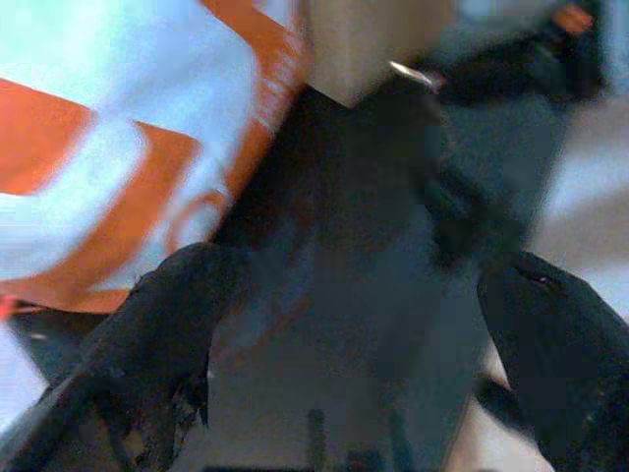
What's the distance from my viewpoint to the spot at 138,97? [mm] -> 202 mm.
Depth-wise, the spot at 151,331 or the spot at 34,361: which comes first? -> The spot at 151,331.
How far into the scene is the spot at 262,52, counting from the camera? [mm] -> 277 mm.
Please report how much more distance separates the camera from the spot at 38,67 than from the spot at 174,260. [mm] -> 78 mm.
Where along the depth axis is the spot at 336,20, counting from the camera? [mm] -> 323 mm.
